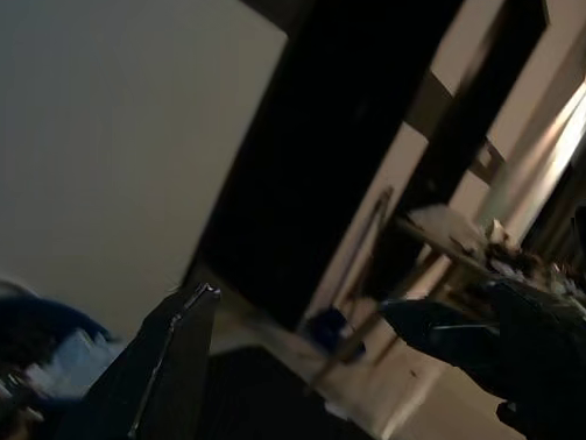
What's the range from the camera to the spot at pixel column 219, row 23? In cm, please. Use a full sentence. Seen from the camera, the spot at pixel column 219, row 23 lies at a depth of 96.3 centimetres.
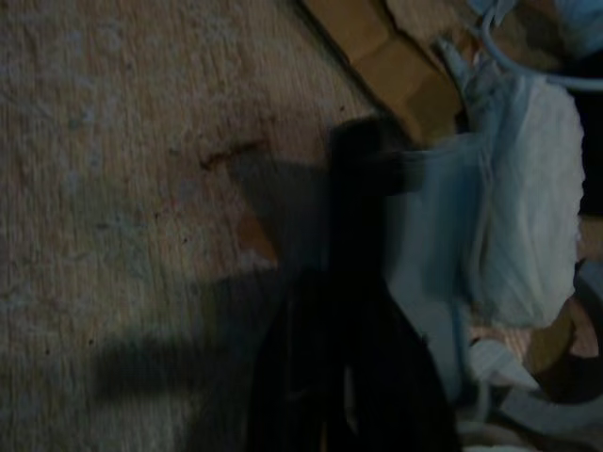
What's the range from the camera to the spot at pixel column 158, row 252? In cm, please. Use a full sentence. Seen from the camera, the spot at pixel column 158, row 252 lies at a depth of 11.9 centimetres.
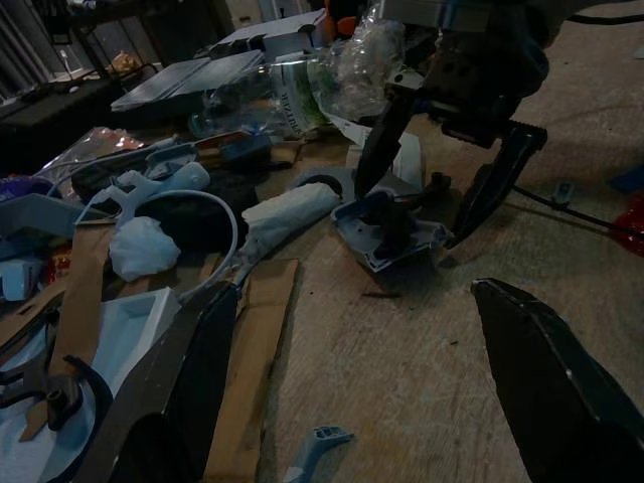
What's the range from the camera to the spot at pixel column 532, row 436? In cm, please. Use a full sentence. Seen from the camera, the spot at pixel column 532, row 436 lies at a depth of 8.0 centimetres.
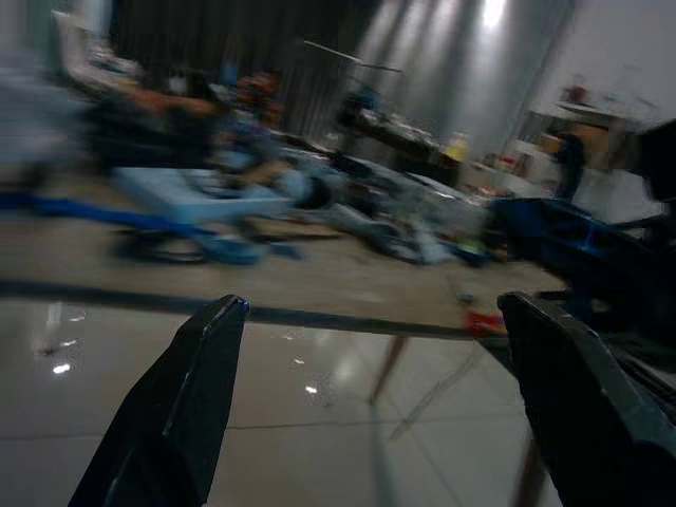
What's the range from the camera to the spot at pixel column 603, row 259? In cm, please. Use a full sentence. Seen from the camera, the spot at pixel column 603, row 259 lies at a depth of 18.8 centimetres.
